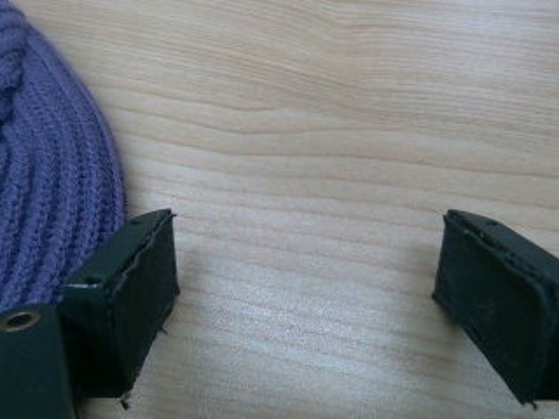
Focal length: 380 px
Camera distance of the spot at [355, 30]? Roughly 5.9 inches from the viewpoint.
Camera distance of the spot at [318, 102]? Roughly 5.3 inches from the viewpoint.
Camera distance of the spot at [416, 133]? Roughly 5.1 inches from the viewpoint.
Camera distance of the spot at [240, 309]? Roughly 4.0 inches from the viewpoint.
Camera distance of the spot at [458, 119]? Roughly 5.2 inches from the viewpoint.
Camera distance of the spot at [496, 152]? Roughly 4.9 inches from the viewpoint.
